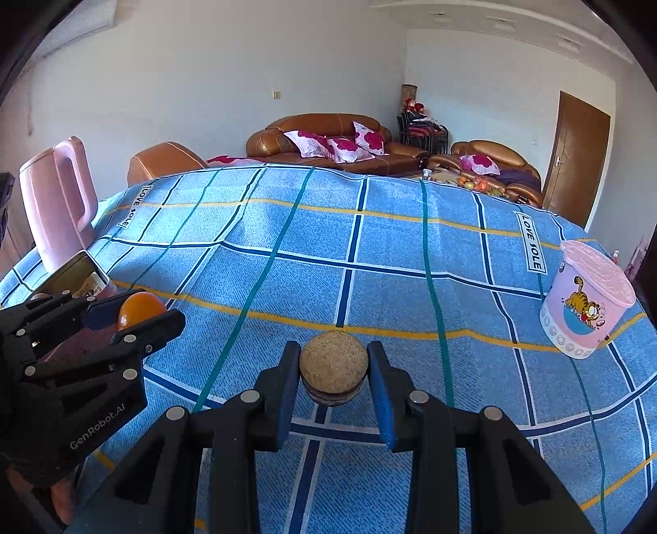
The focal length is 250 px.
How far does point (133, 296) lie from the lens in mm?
127

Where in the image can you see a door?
(575, 156)

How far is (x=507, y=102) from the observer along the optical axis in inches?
88.30

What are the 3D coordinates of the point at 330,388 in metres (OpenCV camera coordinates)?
(0.000, 0.045, 0.101)

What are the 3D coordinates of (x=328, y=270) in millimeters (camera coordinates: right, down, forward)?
(-3, -11, 239)

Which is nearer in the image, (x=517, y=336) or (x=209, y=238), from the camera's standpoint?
(x=517, y=336)

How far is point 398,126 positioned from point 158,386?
4.161m

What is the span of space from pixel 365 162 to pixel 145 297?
2.486m

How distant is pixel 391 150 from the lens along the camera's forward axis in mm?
2801

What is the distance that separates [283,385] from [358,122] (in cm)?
331.2

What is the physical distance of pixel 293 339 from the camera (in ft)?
0.582

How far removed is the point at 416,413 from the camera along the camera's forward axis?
0.221ft

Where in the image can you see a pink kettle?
[58, 197]

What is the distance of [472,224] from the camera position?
26.9 centimetres

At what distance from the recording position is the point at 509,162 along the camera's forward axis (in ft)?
7.991

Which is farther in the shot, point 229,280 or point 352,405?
point 229,280

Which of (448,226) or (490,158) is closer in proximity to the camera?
(448,226)

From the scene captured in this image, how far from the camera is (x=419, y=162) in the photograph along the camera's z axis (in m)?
2.788

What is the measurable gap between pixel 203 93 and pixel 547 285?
2.608 metres
